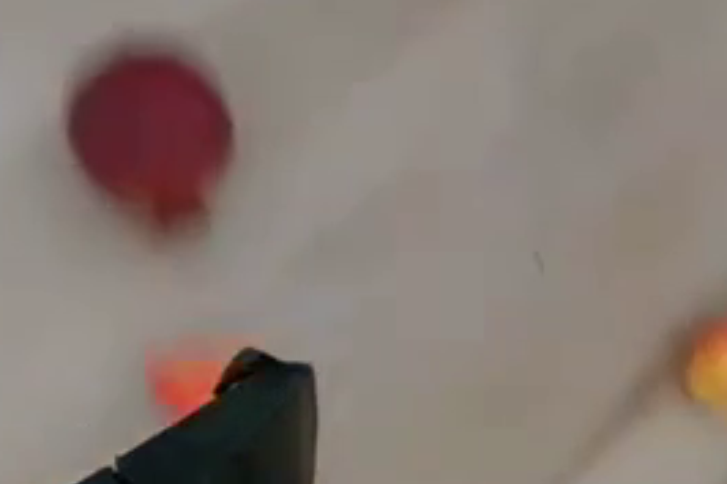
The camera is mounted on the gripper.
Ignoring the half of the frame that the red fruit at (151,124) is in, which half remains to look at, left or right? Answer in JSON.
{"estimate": "right"}
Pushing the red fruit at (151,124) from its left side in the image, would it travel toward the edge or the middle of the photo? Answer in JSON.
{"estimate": "the middle"}
